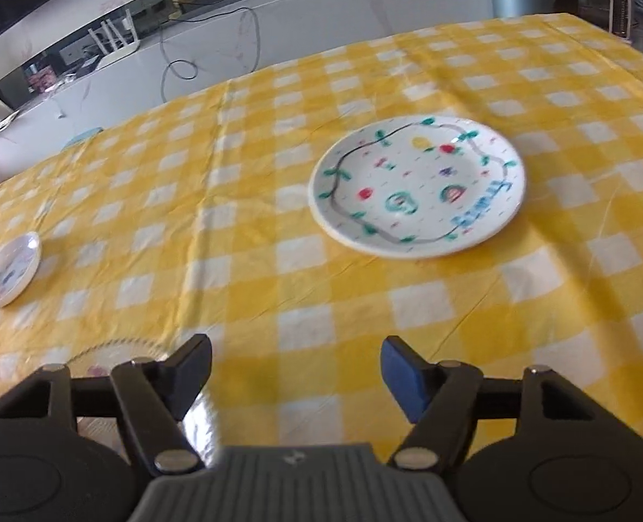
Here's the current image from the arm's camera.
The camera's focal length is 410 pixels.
- distance camera pixel (616,42)
In cm, please. No need to be exact.
- ~36 centimetres
- As seen in the photo, which lies farther from the camera: pixel (19,228) or pixel (546,190)?
- Pixel (19,228)
- Which is farther out, pixel (418,153) or pixel (25,145)?
- Pixel (25,145)
- Based on this photo, what's the distance between pixel (25,145) and pixel (373,414) (cm)? No need to be exact.
- ~195 centimetres
- distance from camera to pixel (548,264) (cm)? No need to be exact.
- ~20 centimetres
